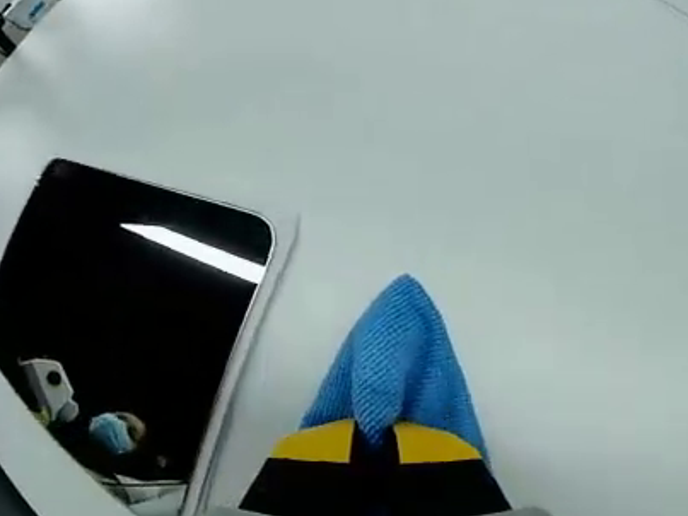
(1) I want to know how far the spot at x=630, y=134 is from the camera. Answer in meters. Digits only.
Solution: 0.157
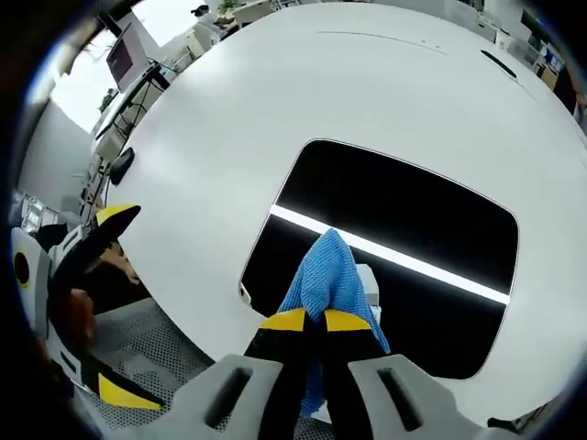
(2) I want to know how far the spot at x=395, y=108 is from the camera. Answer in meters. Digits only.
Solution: 0.176
